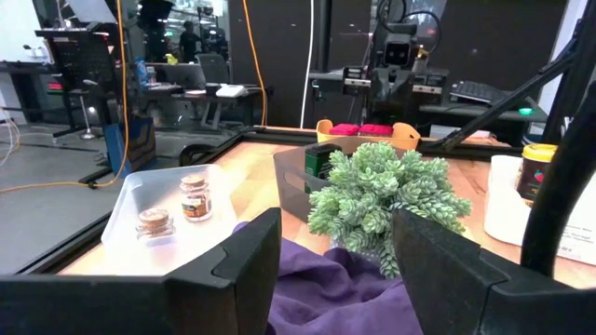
(1) Say how far the surface at (257, 20) is from the surface at (98, 73). No need to be exact.
Solution: approx. 150 centimeters
(2) What's the range from the camera to the surface at (81, 140)? No need to be exact.
Solution: approx. 355 centimeters
(3) I'd like to know the distance between the surface at (336, 219) and the surface at (270, 62). No need to be exact.
Solution: approx. 291 centimeters
(4) Depth to the surface at (257, 20), please. No need to be exact.
Solution: approx. 289 centimeters
